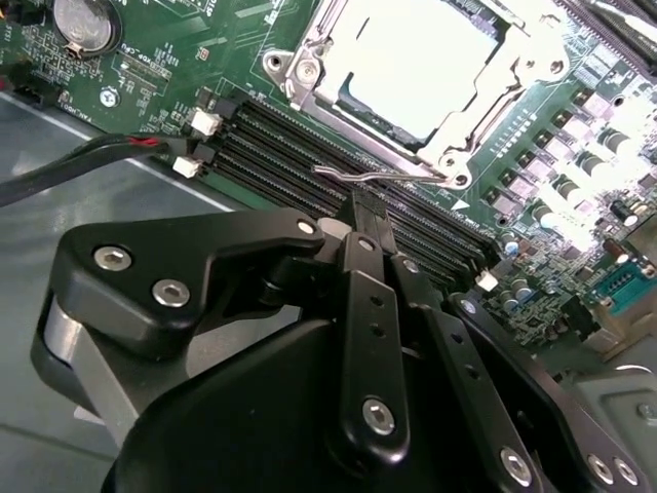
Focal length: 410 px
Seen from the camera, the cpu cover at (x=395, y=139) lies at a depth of 170 millimetres.
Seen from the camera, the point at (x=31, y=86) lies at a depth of 156 millimetres.
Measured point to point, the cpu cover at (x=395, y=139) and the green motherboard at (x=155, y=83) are 100 millimetres apart.
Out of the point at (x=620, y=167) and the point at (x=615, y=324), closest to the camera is the point at (x=620, y=167).
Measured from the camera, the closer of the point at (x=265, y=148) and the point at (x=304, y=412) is the point at (x=304, y=412).
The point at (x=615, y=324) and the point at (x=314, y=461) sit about 209 millimetres from each other.
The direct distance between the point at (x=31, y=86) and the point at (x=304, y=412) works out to 166 millimetres.
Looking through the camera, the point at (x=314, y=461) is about 62 millimetres away.
